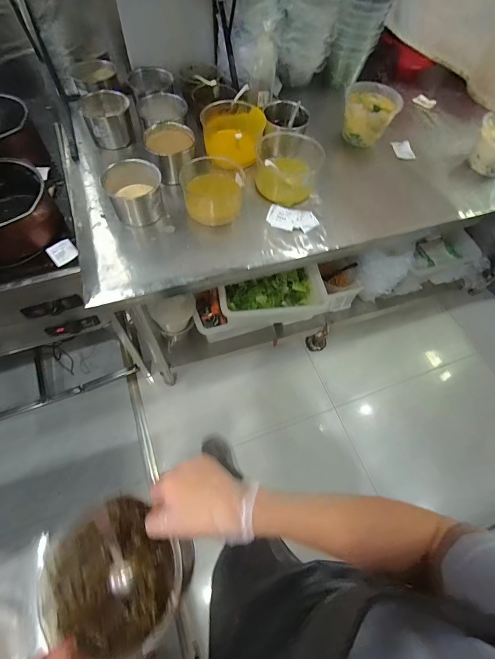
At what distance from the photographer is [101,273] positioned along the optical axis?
0.736 m

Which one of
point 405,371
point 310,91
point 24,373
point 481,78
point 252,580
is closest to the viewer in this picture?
point 252,580

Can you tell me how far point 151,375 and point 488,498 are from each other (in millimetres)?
1718

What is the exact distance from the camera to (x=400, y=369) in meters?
1.768

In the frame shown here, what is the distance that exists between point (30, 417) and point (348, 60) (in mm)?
1839

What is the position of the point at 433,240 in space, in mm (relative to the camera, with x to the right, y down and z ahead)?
(928, -445, 1602)

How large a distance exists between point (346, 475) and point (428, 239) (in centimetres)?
120.8

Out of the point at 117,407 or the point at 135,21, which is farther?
the point at 117,407

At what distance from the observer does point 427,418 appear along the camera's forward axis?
1683mm

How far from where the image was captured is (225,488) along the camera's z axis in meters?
0.340

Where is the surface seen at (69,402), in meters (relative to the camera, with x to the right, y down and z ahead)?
(-0.771, 0.318, 1.393)

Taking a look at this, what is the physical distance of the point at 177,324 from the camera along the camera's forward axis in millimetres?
1233

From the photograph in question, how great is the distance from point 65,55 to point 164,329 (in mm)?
932

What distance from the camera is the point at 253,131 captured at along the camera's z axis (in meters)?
0.912

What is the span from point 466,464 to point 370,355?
0.697 metres

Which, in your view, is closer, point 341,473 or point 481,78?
point 481,78

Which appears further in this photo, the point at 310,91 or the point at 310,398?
the point at 310,398

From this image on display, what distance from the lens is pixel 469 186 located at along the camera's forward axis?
3.385 feet

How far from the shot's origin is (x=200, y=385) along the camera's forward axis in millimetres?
1507

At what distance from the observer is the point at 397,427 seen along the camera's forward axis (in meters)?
1.773

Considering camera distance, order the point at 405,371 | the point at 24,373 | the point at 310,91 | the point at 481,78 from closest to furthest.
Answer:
the point at 481,78, the point at 310,91, the point at 24,373, the point at 405,371

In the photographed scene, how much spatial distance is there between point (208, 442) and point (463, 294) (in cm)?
150.0

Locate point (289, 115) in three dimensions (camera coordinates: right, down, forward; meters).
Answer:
(0.123, -0.634, 0.949)
